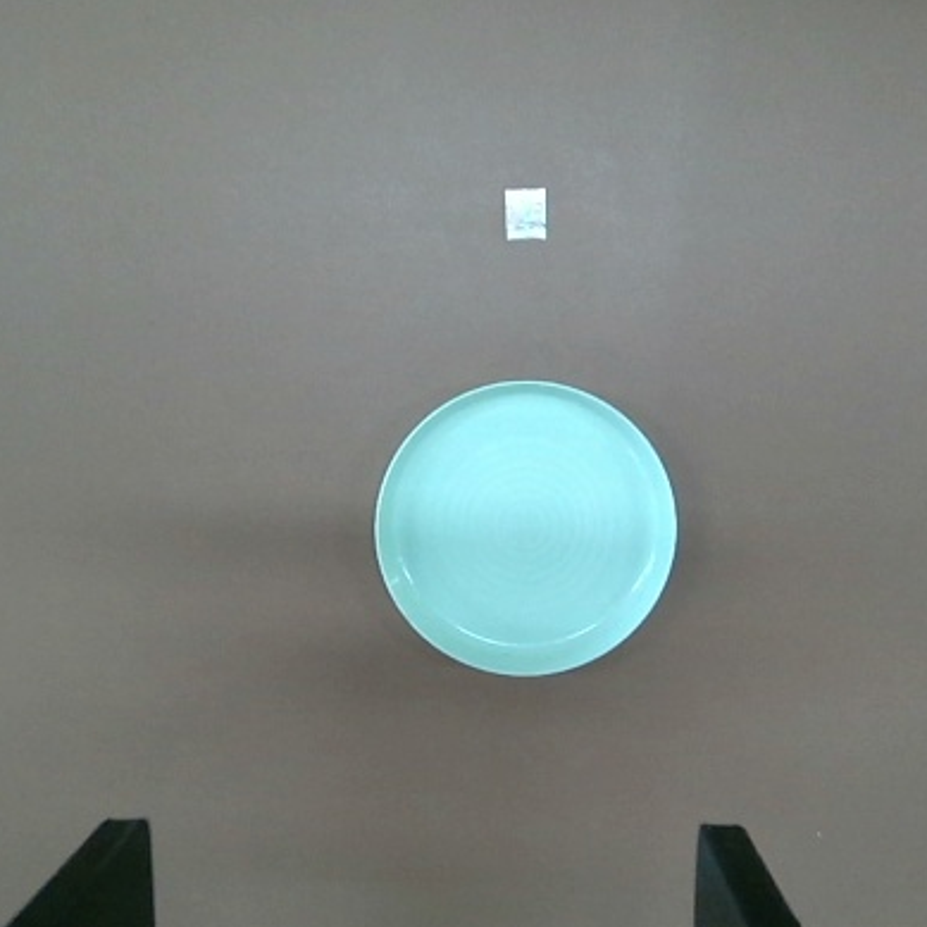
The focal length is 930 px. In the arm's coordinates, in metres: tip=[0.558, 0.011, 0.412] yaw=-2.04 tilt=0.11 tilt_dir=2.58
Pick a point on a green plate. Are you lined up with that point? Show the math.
Green plate: at (523, 523)
Spot straight below the gripper: (475, 466)
Error right in the picture: about 0.028 m
Error up in the picture: about -0.036 m
Picture right, in the arm's axes = (cos(yaw), sin(yaw)) = (cos(-2.04), sin(-2.04)) = (-0.452, -0.892)
Picture up, in the arm's axes = (-sin(yaw), cos(yaw)) = (0.892, -0.452)
Move = error right * picture right + error up * picture up = 0.028 * (-0.452, -0.892) + (-0.036) * (0.892, -0.452) = (-0.045, -0.009) m
Goal = tip + move = (0.558, 0.011) + (-0.045, -0.009) = (0.513, 0.002) m
Length of the move = sqrt((-0.045)^2 + (-0.009)^2) = 0.046 m
Lined up (within 0.02 m)? 0.046 >= 0.02, so no
